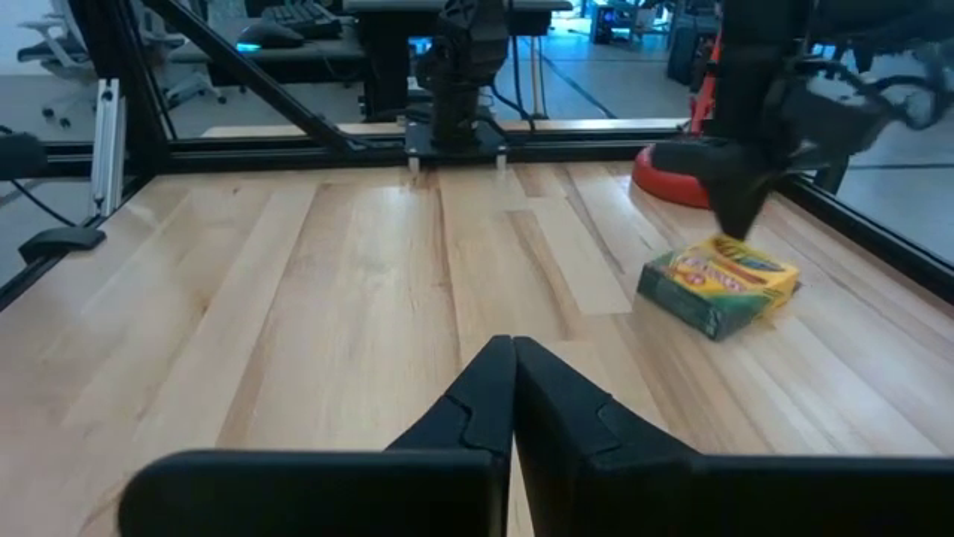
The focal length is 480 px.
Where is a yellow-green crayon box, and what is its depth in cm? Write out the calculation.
Position in the image: (717, 282)
Edge pixels: (658, 258), (770, 310)
Size in pixels = sqrt((770 - 658)**2 + (310 - 258)**2) = 123 px
Physical size ~ 8.8 cm
Depth = focal length * physical size / size in pixels = 480 * 8.8 / 123 = 34.3 cm
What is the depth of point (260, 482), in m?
0.033
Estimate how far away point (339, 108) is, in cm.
96.3
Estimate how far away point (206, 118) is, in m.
3.040
